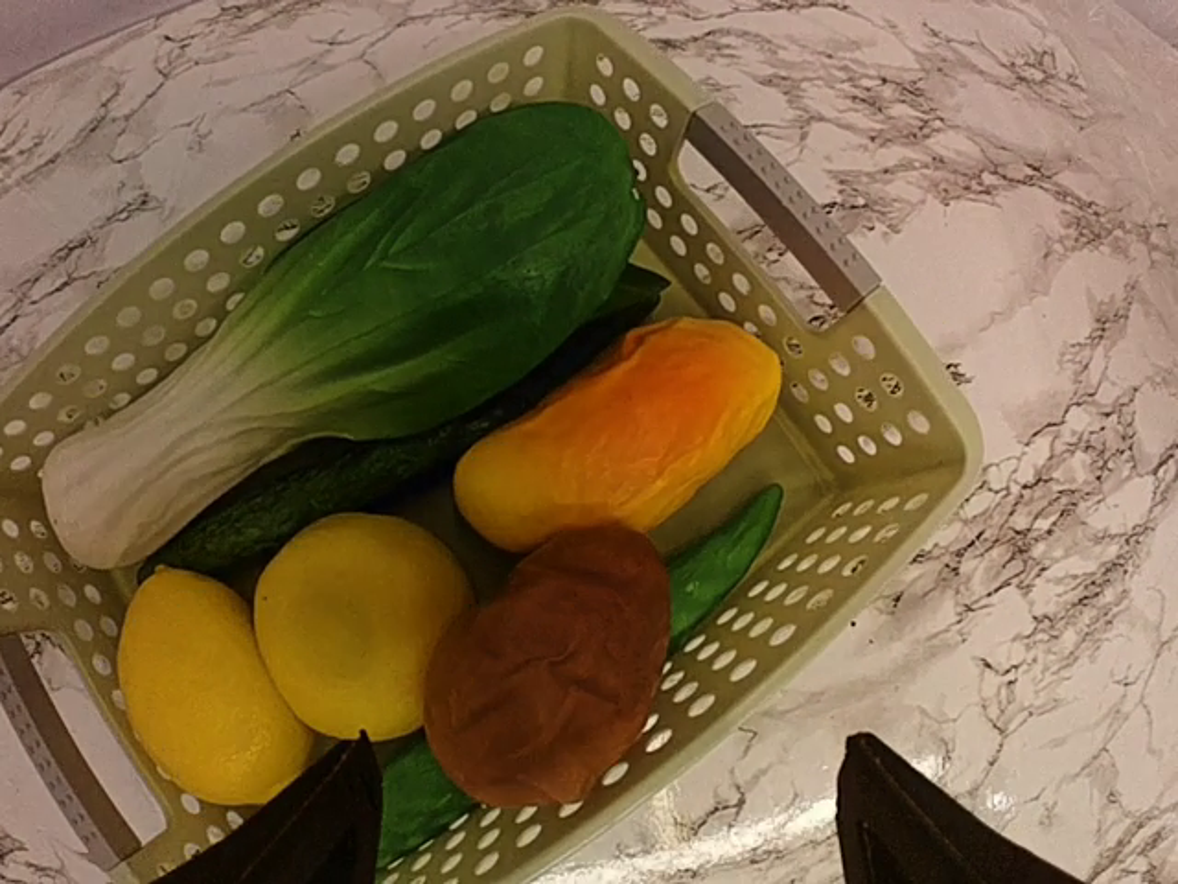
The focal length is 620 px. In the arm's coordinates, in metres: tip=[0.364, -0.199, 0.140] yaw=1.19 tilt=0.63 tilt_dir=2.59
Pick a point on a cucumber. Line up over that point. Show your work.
Cucumber: pixel (324, 477)
Where the gripper would land: (586, 723)
Gap right in the picture ~ -0.082 m
Gap up in the picture ~ 0.065 m
Picture right, in the arm's axes = (cos(yaw), sin(yaw)) = (cos(1.19), sin(1.19)) = (0.372, 0.928)
Picture up, in the arm's axes = (-sin(yaw), cos(yaw)) = (-0.928, 0.372)
Move = gap right * picture right + gap up * picture up = -0.082 * (0.372, 0.928) + 0.065 * (-0.928, 0.372) = (-0.091, -0.052) m
Target = tip + move = (0.364, -0.199) + (-0.091, -0.052) = (0.273, -0.251) m
Distance to move = sqrt((-0.091)**2 + (-0.052)**2) = 0.105 m
Lined up before moving (within 0.02 m)? 0.105 >= 0.02, so no
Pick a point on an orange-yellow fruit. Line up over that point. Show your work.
Orange-yellow fruit: pixel (623, 442)
Where the gripper would land: (586, 723)
Gap right in the picture ~ 0.015 m
Gap up in the picture ~ 0.073 m
Picture right, in the arm's axes = (cos(yaw), sin(yaw)) = (cos(1.19), sin(1.19)) = (0.372, 0.928)
Picture up, in the arm's axes = (-sin(yaw), cos(yaw)) = (-0.928, 0.372)
Move = gap right * picture right + gap up * picture up = 0.015 * (0.372, 0.928) + 0.073 * (-0.928, 0.372) = (-0.062, 0.041) m
Target = tip + move = (0.364, -0.199) + (-0.062, 0.041) = (0.302, -0.158) m
Distance to move = sqrt((-0.062)**2 + 0.041**2) = 0.074 m
Lined up before moving (within 0.02 m)? 0.074 >= 0.02, so no
